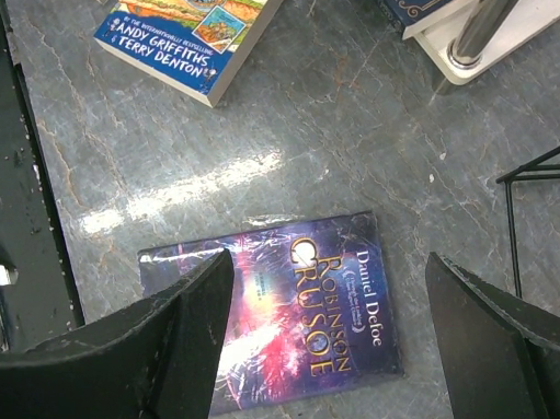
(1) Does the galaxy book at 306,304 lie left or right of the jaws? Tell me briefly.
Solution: Left!
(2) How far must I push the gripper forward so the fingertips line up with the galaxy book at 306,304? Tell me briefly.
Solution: Around 98 mm forward.
